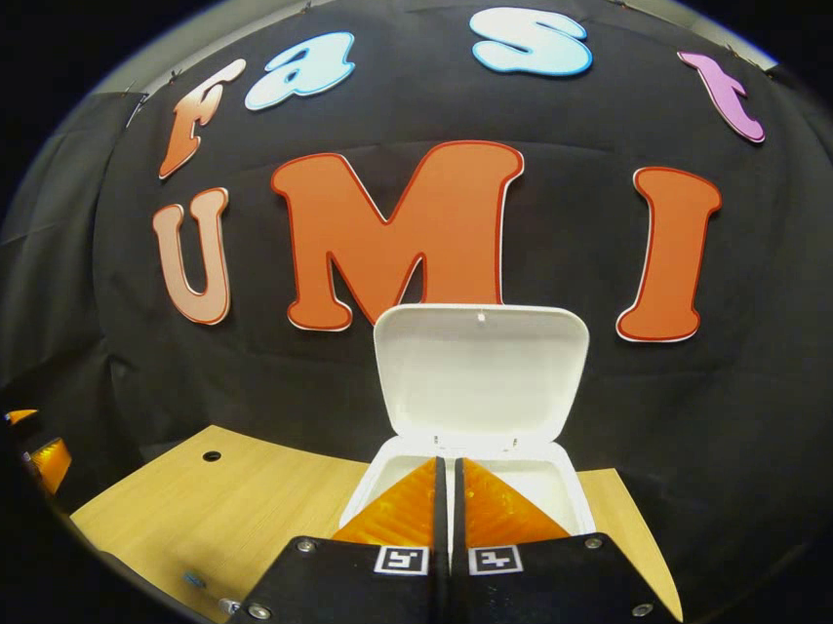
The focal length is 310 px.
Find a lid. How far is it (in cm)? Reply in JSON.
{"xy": [479, 361], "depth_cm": 28.2}
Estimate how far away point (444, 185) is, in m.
0.348
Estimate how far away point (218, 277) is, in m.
0.444
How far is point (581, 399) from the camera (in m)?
0.438
